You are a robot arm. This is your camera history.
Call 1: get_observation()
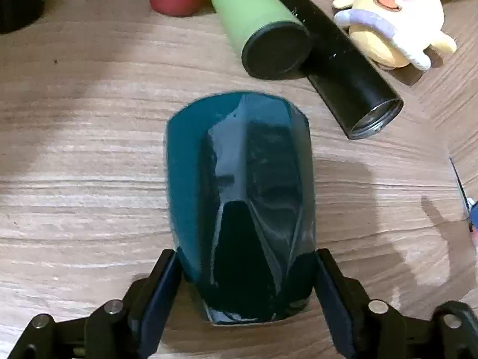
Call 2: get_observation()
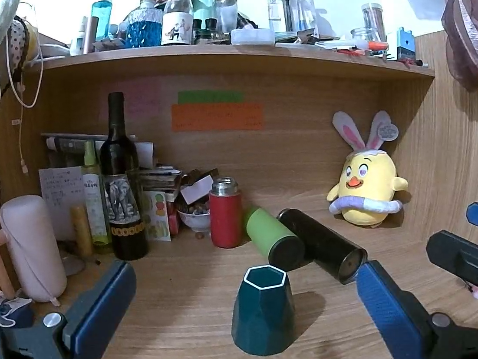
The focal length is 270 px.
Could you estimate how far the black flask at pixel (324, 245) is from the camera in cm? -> 40.7 cm
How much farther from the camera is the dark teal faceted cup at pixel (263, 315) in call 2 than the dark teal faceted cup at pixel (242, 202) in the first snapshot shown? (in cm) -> 15.5 cm
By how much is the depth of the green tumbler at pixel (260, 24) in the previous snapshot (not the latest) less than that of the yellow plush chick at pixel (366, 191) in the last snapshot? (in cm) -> 35.2 cm
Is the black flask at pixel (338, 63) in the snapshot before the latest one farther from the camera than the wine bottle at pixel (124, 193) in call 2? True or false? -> False
